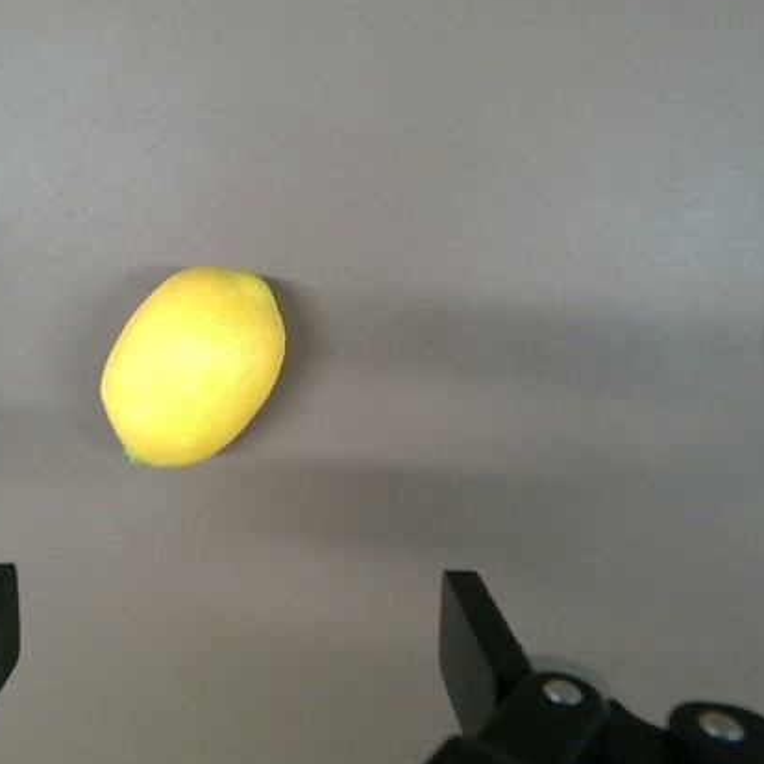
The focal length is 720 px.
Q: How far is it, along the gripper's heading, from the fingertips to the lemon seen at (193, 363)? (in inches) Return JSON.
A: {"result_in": 4.1}
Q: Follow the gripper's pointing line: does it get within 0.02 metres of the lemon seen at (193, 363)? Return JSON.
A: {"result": false}
